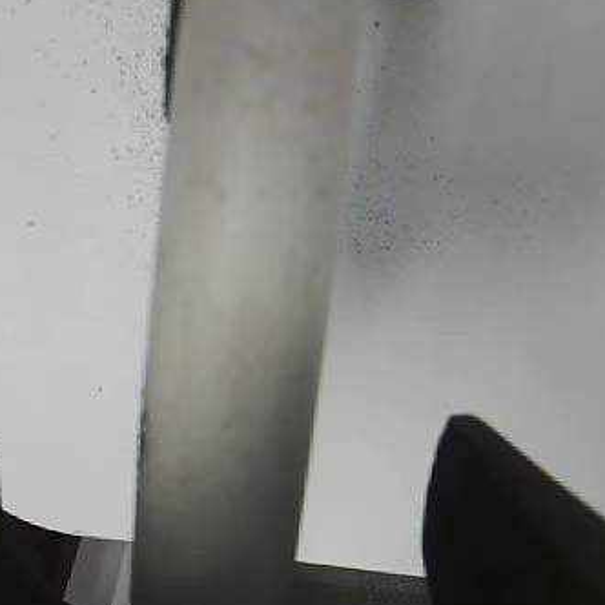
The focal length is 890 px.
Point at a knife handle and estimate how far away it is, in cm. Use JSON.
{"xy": [239, 305], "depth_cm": 8.7}
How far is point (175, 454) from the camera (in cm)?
9.5
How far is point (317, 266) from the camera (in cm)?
8.9
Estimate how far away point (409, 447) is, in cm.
27.6
